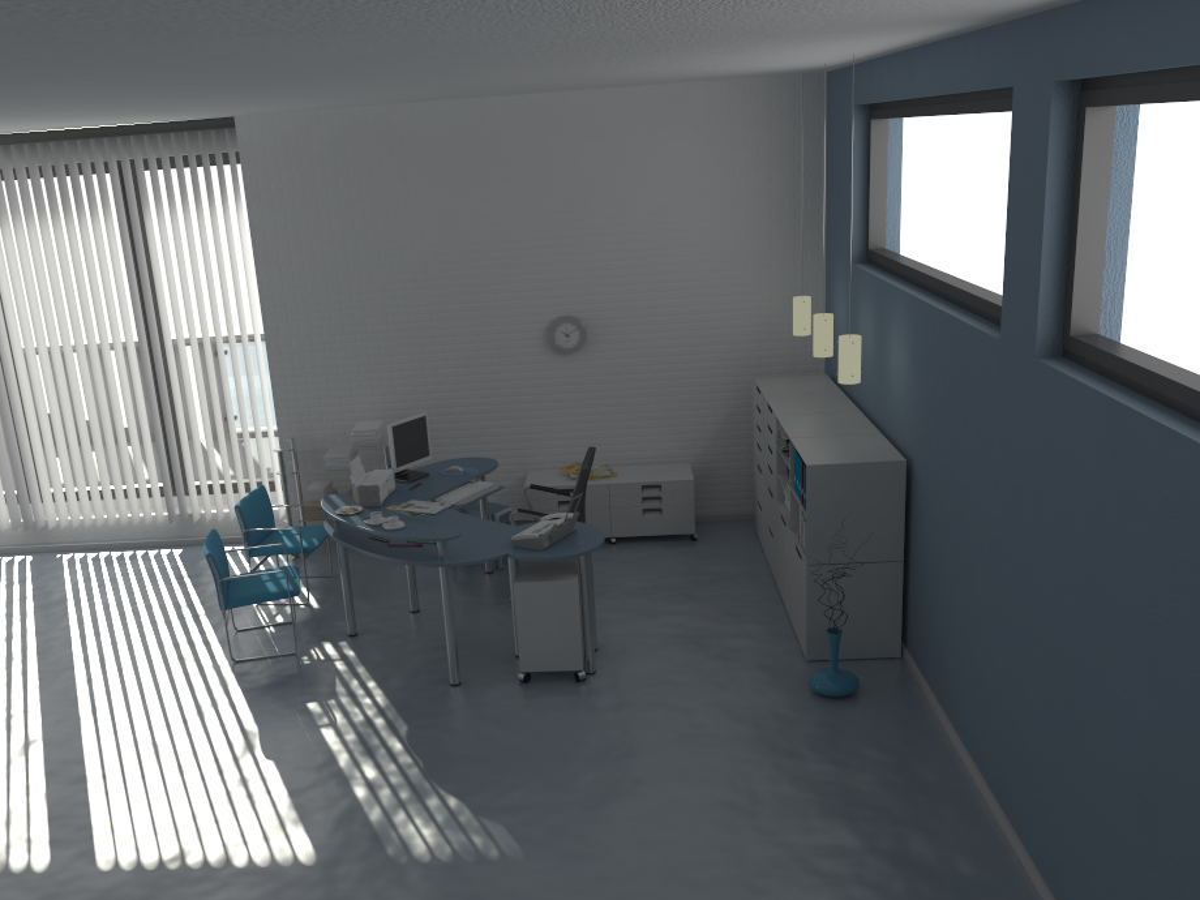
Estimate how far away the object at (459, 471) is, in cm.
794.2
